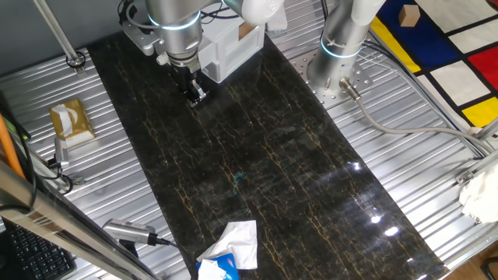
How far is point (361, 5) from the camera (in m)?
0.888
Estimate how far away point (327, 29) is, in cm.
104.0
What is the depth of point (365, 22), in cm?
96.4
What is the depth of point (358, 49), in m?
1.067
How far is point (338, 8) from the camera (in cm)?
96.6
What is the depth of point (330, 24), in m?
1.020
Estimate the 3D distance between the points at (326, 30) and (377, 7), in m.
0.166
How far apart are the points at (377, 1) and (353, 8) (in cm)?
5.7
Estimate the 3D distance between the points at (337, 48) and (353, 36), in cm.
6.6
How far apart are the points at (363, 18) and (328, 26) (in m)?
0.116
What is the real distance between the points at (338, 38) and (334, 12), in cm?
7.2
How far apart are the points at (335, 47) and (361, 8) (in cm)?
16.9
